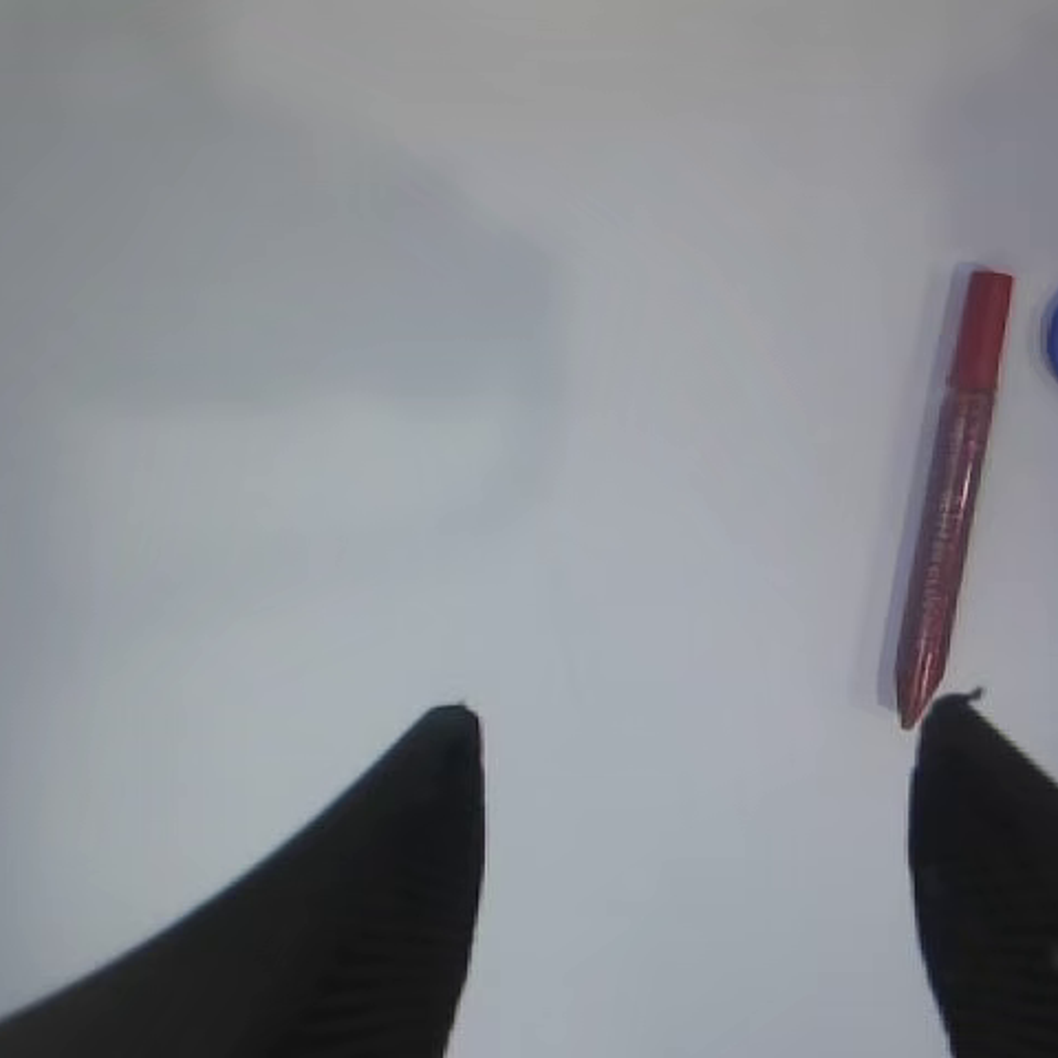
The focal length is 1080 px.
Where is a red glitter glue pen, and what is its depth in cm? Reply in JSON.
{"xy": [964, 430], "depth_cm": 30.3}
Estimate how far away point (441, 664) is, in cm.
31.6
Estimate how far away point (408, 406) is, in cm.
31.0
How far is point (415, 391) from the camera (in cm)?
31.0
